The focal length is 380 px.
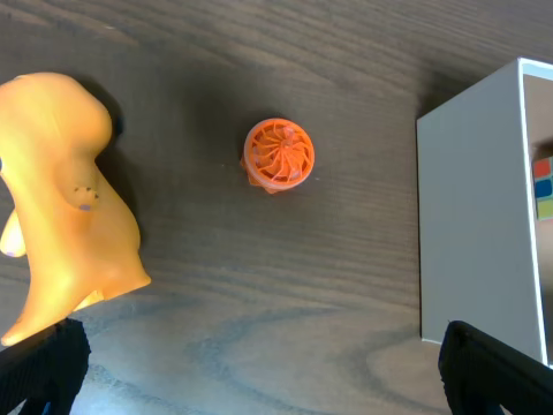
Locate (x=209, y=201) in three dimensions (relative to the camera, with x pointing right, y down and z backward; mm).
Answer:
(-49, -5, -270)

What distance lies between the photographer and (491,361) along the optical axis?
7.7 cm

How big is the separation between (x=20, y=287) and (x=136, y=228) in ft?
0.287

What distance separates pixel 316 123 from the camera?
30.8 cm

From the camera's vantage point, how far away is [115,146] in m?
0.257

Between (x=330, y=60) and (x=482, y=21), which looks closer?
(x=330, y=60)

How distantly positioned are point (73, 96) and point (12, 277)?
11.9 centimetres

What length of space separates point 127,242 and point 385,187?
8.27 inches

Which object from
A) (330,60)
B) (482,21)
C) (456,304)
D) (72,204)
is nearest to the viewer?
(72,204)

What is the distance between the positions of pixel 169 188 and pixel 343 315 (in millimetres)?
160

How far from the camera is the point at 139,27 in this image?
27.8cm

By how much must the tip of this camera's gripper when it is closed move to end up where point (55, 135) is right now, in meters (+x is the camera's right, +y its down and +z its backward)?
(-0.113, -0.072, -0.099)

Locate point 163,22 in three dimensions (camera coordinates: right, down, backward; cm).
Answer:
(-8.8, -14.3, -28.4)

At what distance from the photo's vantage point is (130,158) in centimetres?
25.9

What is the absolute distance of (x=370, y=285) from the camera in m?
0.296

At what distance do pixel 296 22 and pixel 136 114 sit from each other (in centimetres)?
15.8

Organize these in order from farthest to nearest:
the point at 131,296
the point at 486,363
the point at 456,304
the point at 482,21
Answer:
the point at 482,21 > the point at 456,304 > the point at 131,296 > the point at 486,363

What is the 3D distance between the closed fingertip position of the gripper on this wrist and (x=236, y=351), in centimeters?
17.7

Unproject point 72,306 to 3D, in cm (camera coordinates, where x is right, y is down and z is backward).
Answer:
(-10.3, 5.0, -18.2)

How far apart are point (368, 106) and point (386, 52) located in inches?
2.34

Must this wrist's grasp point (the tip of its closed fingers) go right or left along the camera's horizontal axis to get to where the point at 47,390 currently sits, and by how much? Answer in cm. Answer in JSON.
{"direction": "left", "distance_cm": 4.6}

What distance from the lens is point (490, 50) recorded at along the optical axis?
14.95 inches

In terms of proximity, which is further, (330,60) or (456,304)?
(330,60)

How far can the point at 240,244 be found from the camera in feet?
0.890

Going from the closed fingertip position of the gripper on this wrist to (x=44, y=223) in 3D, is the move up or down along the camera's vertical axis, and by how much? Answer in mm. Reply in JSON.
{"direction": "up", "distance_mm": 26}

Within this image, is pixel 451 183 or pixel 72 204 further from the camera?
pixel 451 183

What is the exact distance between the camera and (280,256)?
0.279 meters
